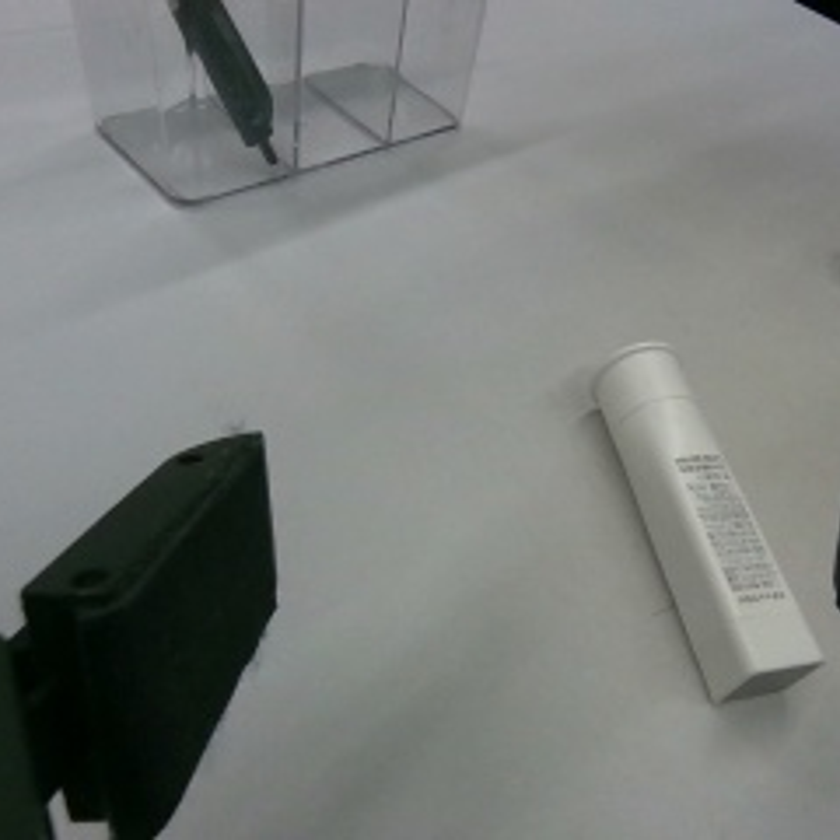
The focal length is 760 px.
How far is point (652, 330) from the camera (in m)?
0.250
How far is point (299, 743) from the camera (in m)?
0.143
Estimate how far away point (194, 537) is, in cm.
7.4
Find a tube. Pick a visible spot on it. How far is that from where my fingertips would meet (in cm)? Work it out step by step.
Where the fingertips would meet: pixel (561, 471), depth ≈ 11.4 cm
Tube: pixel (705, 519), depth ≈ 17.2 cm
Forward = object depth - fingertip depth = 17.2 - 11.4 = 5.8 cm
Right of the fingertips ≈ 3.8 cm
Down from the fingertips ≈ 1.5 cm
Total distance = √(forward² + right² + down²) = √(5.8² + 3.8² + 1.5²) = 7.1 cm
